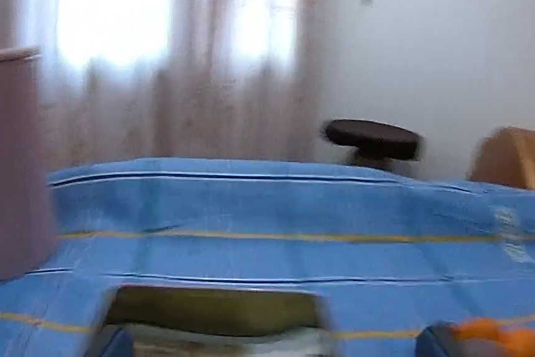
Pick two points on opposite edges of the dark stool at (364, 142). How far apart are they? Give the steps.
True span ≈ 54.5 cm
Endpoints: (324, 136), (418, 152)
Span in the image = √((418 - 324)² + (152 - 136)²) = 95 px
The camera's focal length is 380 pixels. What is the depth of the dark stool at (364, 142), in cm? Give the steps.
Depth = focal length · true span / span in the image = 380 · 54.5 / 95 = 218.0 cm
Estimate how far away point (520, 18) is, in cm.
182.0
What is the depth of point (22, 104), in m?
0.276
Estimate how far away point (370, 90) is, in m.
2.433
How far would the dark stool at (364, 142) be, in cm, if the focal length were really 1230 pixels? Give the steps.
Depth = focal length · true span / span in the image = 1230 · 54.5 / 95 = 705.6 cm
